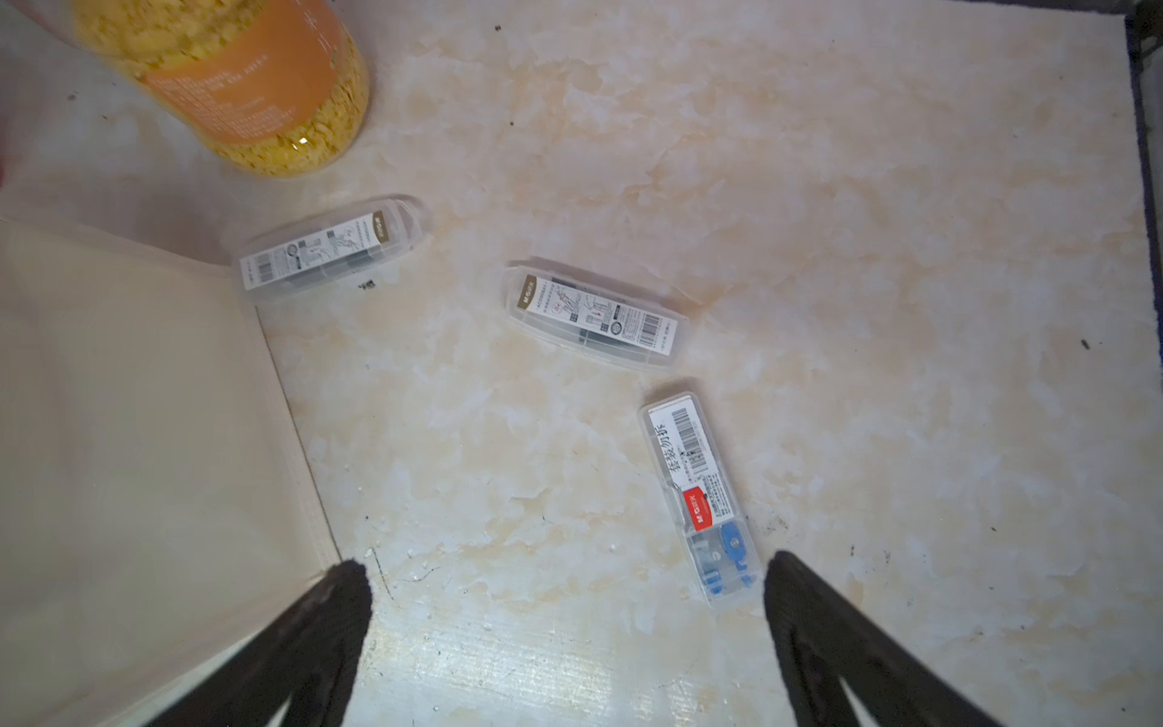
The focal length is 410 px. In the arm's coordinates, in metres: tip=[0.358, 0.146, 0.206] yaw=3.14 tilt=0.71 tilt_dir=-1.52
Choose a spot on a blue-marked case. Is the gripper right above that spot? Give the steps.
Blue-marked case: pixel (699, 497)
Going straight down, the gripper lands at: (583, 502)
Offset right in the picture ≈ 0.077 m
Offset up in the picture ≈ 0.005 m
Picture right, in the arm's axes = (cos(yaw), sin(yaw)) = (cos(3.14), sin(3.14)) = (-1.000, 0.002)
Picture up, in the arm's axes = (-sin(yaw), cos(yaw)) = (-0.002, -1.000)
Move = offset right × picture right + offset up × picture up = 0.077 × (-1.000, 0.002) + 0.005 × (-0.002, -1.000) = (-0.077, -0.005) m
Goal = tip + move = (0.358, 0.146) + (-0.077, -0.005) = (0.281, 0.141) m
Length of the move = √((-0.077)² + (-0.005)²) = 0.077 m
Lined up (within 0.02 m)? 0.077 ≥ 0.02, so no
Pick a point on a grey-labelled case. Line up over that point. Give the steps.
Grey-labelled case: pixel (327, 252)
Going straight down, the gripper lands at: (583, 502)
Offset right in the picture ≈ -0.193 m
Offset up in the picture ≈ 0.167 m
Picture right, in the arm's axes = (cos(yaw), sin(yaw)) = (cos(3.14), sin(3.14)) = (-1.000, 0.002)
Picture up, in the arm's axes = (-sin(yaw), cos(yaw)) = (-0.002, -1.000)
Move = offset right × picture right + offset up × picture up = -0.193 × (-1.000, 0.002) + 0.167 × (-0.002, -1.000) = (0.193, -0.167) m
Goal = tip + move = (0.358, 0.146) + (0.193, -0.167) = (0.551, -0.021) m
Length of the move = √(0.193² + (-0.167)²) = 0.255 m
Already lined up (within 0.02 m)? 0.255 ≥ 0.02, so no
